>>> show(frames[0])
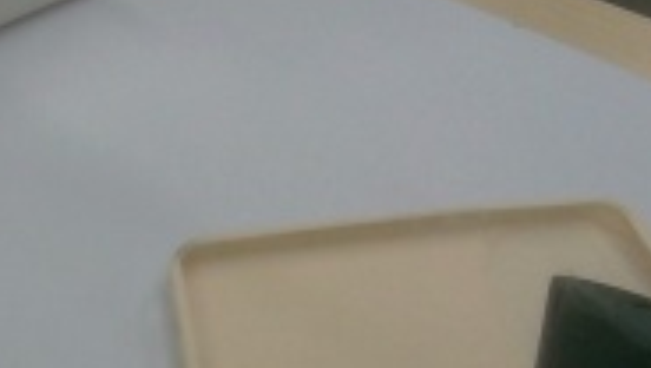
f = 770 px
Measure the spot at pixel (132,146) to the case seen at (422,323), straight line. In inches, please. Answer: 5.5 in
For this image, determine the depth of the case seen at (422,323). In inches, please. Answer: 10.3 in
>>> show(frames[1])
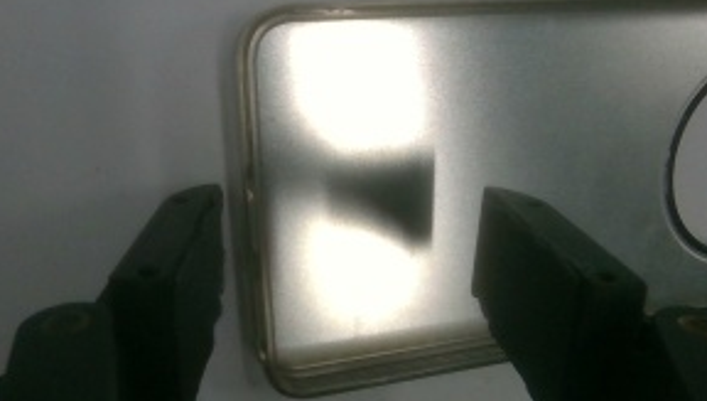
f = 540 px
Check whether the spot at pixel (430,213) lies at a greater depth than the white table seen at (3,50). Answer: yes
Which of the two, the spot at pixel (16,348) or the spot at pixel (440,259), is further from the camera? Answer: the spot at pixel (440,259)
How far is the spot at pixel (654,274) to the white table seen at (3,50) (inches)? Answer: 6.4 in
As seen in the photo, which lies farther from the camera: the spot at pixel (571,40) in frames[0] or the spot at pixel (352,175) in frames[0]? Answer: the spot at pixel (571,40) in frames[0]
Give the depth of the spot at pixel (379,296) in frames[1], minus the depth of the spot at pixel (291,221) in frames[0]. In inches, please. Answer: -6.5 in
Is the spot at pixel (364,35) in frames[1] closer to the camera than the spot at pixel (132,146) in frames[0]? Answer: yes
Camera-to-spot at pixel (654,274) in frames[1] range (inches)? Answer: 6.0 in
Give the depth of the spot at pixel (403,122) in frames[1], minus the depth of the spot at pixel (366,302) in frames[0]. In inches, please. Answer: -5.8 in
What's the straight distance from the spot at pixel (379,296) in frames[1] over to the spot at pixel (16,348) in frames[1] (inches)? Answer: 3.3 in
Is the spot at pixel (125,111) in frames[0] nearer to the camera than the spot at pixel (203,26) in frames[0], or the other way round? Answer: the spot at pixel (125,111) in frames[0]
